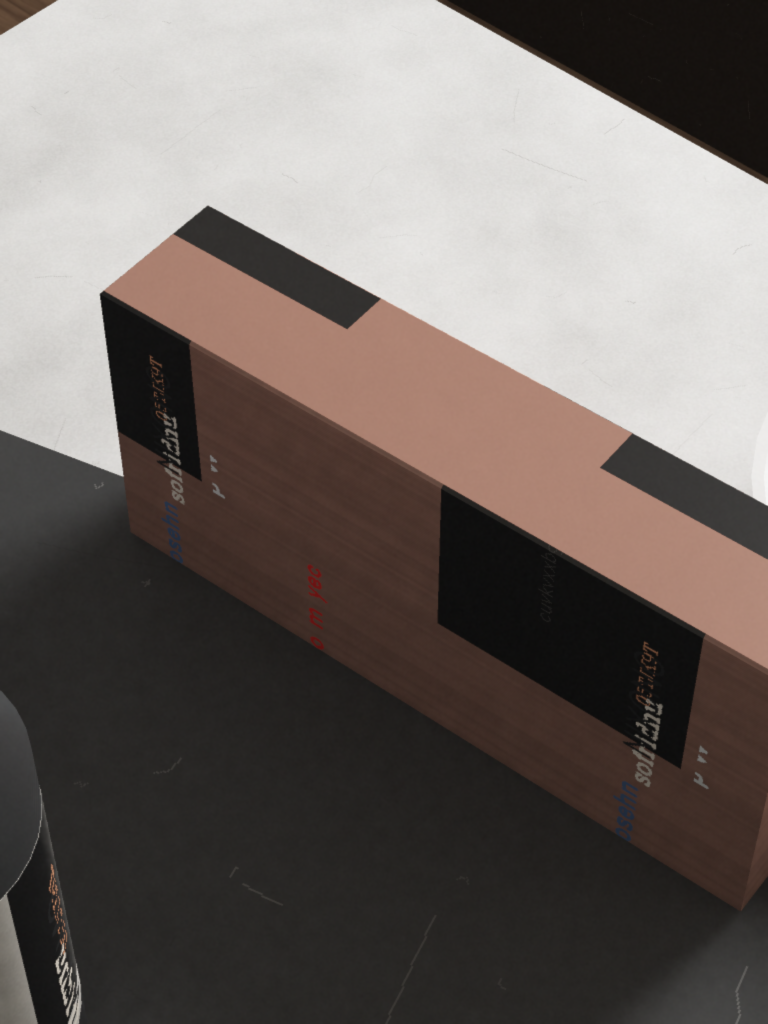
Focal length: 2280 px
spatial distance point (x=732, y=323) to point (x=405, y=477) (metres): 0.18
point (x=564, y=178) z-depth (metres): 0.69
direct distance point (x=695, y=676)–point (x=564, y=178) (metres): 0.25
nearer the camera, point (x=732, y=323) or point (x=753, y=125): point (x=732, y=323)
